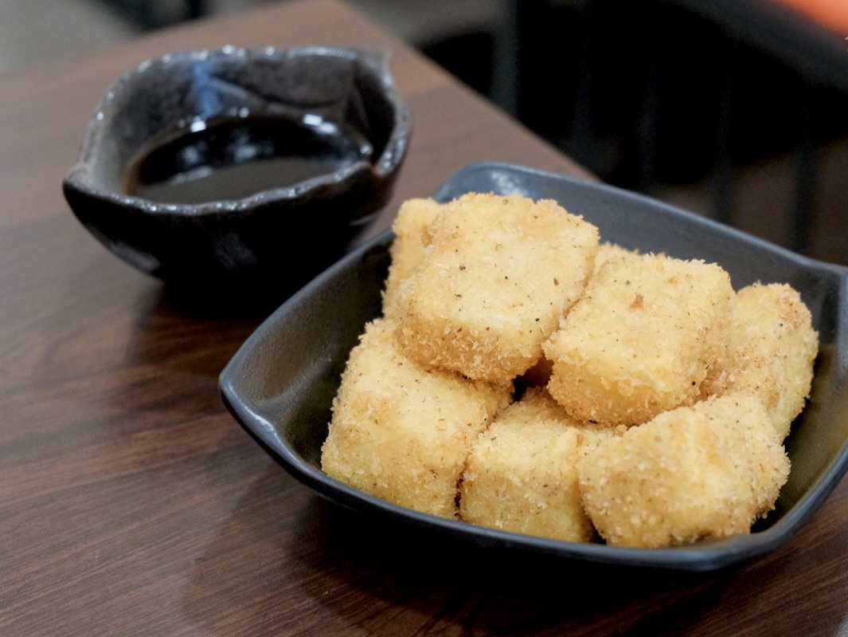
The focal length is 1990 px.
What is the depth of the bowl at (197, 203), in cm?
64.0
